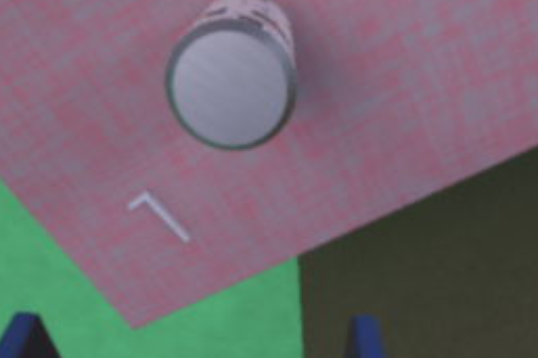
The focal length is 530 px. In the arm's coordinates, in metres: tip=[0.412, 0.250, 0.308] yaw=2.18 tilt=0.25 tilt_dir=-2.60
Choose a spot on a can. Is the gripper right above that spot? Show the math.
Can: pixel (235, 72)
Going straight down, the gripper lands at: (248, 92)
Gap right in the picture ≈ 0.003 m
Gap up in the picture ≈ 0.043 m
Picture right, in the arm's axes = (cos(yaw), sin(yaw)) = (cos(2.18), sin(2.18)) = (-0.572, 0.820)
Picture up, in the arm's axes = (-sin(yaw), cos(yaw)) = (-0.820, -0.572)
Move = gap right × picture right + gap up × picture up = 0.003 × (-0.572, 0.820) + 0.043 × (-0.820, -0.572) = (-0.037, -0.022) m
Goal = tip + move = (0.412, 0.250) + (-0.037, -0.022) = (0.375, 0.228) m
Length of the move = √((-0.037)² + (-0.022)²) = 0.043 m
Lined up (within 0.02 m)? 0.043 ≥ 0.02, so no
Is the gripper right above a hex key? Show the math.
Hex key: pixel (160, 210)
Going straight down, the gripper lands at: (248, 92)
Gap right in the picture ≈ -0.064 m
Gap up in the picture ≈ -0.083 m
Picture right, in the arm's axes = (cos(yaw), sin(yaw)) = (cos(2.18), sin(2.18)) = (-0.572, 0.820)
Picture up, in the arm's axes = (-sin(yaw), cos(yaw)) = (-0.820, -0.572)
Move = gap right × picture right + gap up × picture up = -0.064 × (-0.572, 0.820) + (-0.083) × (-0.820, -0.572) = (0.105, -0.005) m
Goal = tip + move = (0.412, 0.250) + (0.105, -0.005) = (0.517, 0.245) m
Length of the move = √(0.105² + (-0.005)²) = 0.105 m
Lined up (within 0.02 m)? 0.105 ≥ 0.02, so no
